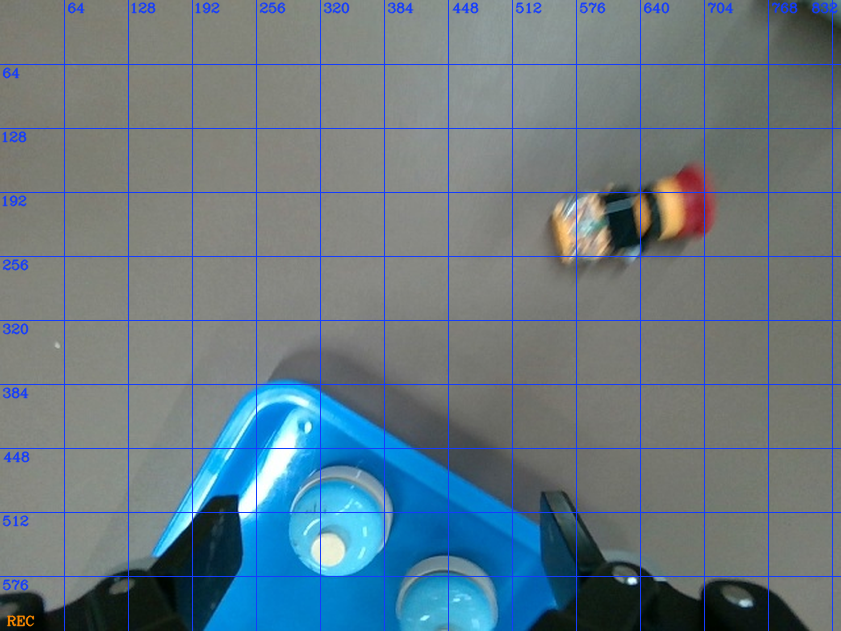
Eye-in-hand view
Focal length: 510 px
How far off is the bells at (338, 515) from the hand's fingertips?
0.141 m.

